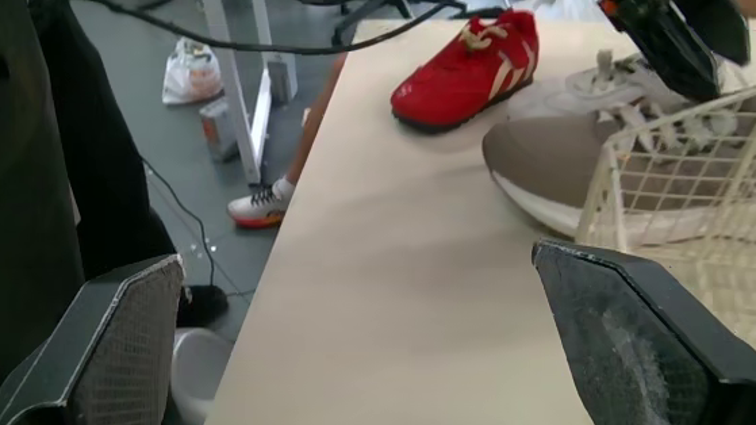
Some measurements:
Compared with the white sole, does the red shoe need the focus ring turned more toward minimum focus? no
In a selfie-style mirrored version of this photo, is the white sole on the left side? yes
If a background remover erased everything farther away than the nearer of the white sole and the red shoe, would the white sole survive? yes
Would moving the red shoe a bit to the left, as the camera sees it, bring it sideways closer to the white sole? no
